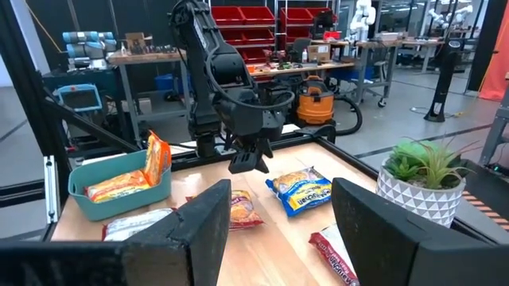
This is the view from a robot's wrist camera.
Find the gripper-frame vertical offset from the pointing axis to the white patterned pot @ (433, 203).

Down 17.5 centimeters

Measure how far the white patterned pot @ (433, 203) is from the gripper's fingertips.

About 40.9 centimeters

